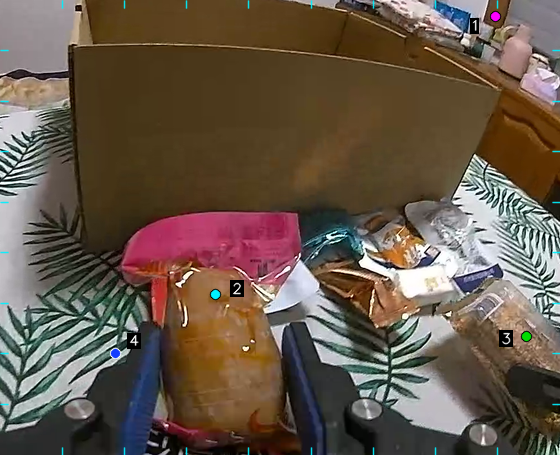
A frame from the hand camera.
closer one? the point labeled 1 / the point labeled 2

The point labeled 2

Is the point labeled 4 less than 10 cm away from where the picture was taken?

No

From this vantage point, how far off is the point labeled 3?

Around 17.7 cm

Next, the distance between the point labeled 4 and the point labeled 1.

Around 215.1 cm

